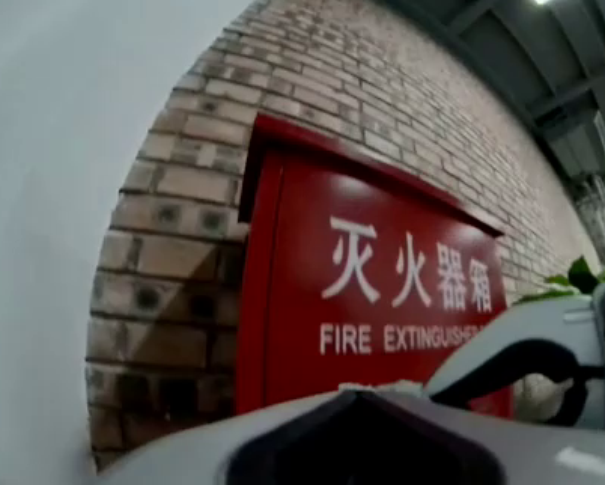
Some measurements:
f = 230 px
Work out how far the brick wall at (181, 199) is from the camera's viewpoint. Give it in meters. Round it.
About 0.35 m.

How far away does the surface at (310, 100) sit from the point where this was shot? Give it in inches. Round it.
About 20 in.

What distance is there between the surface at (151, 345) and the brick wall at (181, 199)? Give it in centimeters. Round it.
Straight line: 22 cm.

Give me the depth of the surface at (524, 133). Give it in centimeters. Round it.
It's roughly 157 cm from the lens.

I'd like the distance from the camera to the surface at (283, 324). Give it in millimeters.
The camera is 137 mm from the surface at (283, 324).

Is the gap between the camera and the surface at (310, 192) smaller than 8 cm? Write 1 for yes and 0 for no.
0

